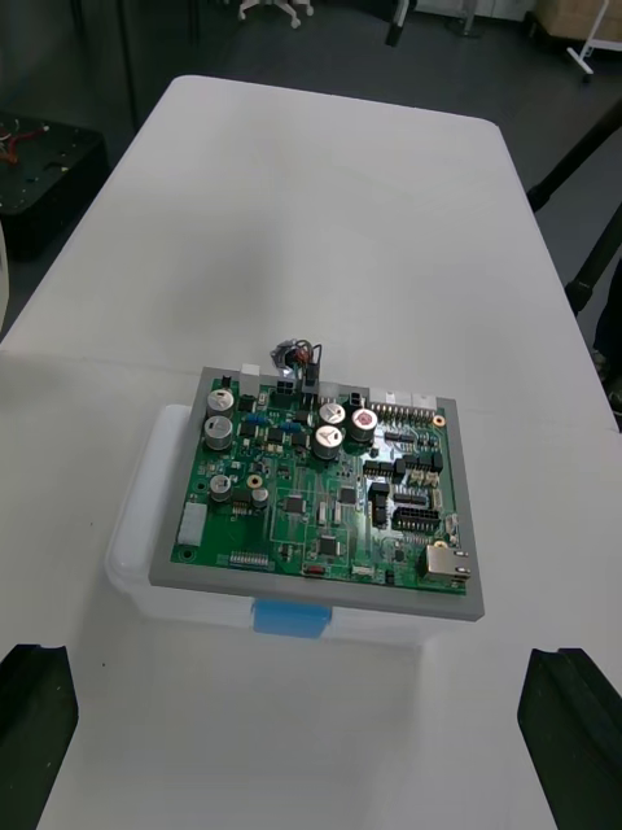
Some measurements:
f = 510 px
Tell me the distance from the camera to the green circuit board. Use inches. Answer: About 12.5 in
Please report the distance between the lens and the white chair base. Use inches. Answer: About 146.8 in
